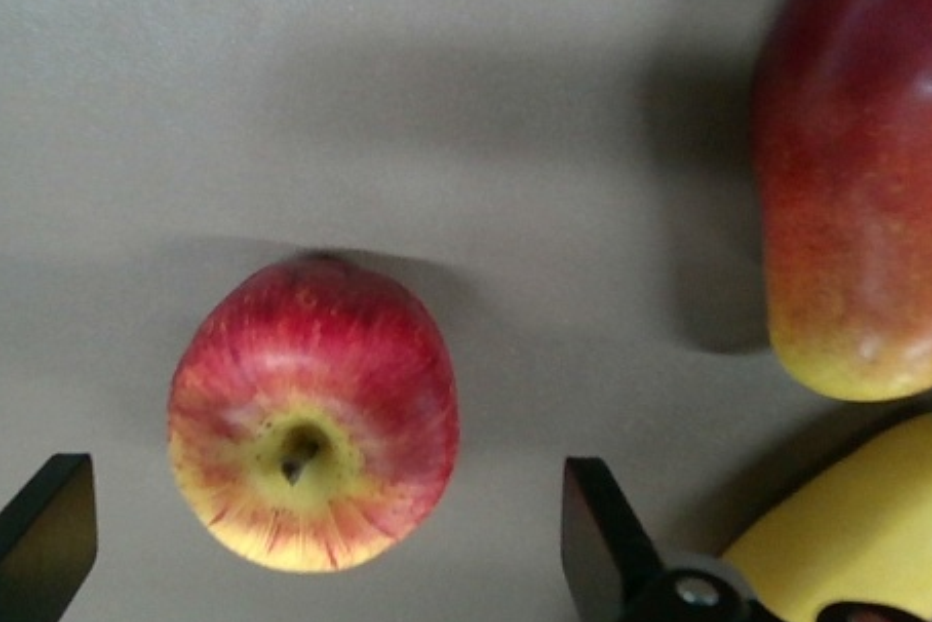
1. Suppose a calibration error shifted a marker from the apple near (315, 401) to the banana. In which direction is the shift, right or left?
Right
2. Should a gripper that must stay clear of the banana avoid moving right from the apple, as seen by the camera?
Yes
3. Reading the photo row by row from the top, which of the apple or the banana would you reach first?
The apple
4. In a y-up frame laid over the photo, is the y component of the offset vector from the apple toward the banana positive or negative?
Negative
